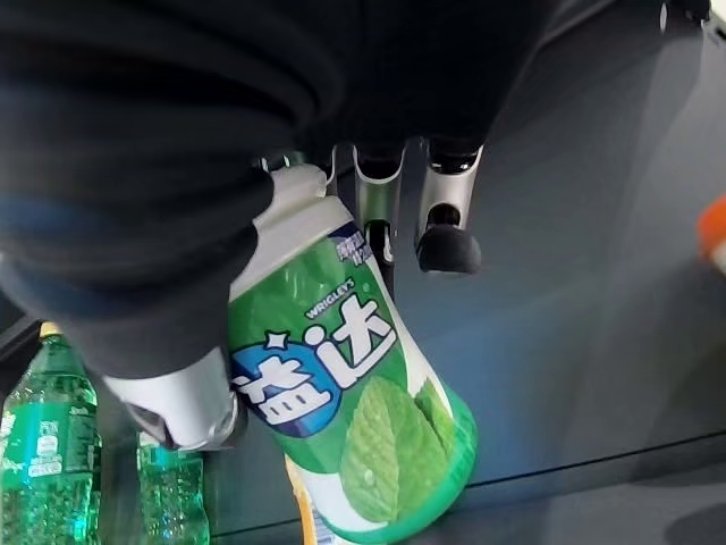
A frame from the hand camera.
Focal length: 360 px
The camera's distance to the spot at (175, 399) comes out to 80 millimeters.
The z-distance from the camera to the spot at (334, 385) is 98 millimeters.
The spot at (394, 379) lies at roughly 107 millimeters from the camera.
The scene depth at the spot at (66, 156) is 44 millimeters.
